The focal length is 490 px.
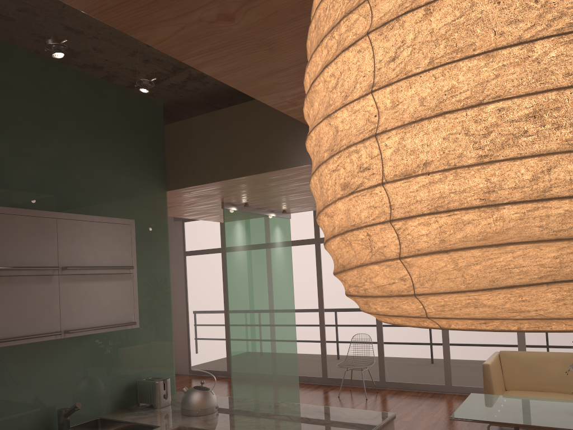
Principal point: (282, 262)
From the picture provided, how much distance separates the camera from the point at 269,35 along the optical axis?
2.00 meters

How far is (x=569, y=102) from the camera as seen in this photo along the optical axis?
26 cm

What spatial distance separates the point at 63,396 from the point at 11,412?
353 millimetres

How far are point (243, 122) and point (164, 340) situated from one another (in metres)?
1.89

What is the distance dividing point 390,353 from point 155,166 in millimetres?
5071

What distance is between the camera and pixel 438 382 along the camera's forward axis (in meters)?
7.38

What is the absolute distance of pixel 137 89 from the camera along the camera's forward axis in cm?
399

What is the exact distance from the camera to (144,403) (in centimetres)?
382

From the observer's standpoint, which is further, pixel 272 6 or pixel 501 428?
pixel 501 428

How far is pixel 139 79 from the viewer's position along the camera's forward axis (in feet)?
9.24

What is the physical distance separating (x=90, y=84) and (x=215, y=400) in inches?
97.5

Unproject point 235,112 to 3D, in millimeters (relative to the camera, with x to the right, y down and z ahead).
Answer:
(-373, -1177, 3874)

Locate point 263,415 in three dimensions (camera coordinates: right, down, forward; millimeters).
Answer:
(-134, 1030, 3346)

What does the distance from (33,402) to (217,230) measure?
6.64 meters

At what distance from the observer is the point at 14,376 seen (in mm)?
3031

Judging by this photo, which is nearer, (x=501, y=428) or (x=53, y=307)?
(x=53, y=307)

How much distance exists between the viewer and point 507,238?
287mm

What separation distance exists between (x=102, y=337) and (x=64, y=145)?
4.54 ft

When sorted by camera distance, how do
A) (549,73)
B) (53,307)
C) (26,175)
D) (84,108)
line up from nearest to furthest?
1. (549,73)
2. (53,307)
3. (26,175)
4. (84,108)

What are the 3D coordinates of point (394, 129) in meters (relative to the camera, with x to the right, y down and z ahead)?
(0.07, -0.09, 0.32)

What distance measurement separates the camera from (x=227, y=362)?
9447mm

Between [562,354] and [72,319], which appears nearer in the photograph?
[72,319]

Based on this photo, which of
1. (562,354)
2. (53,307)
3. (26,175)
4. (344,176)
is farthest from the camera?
(562,354)
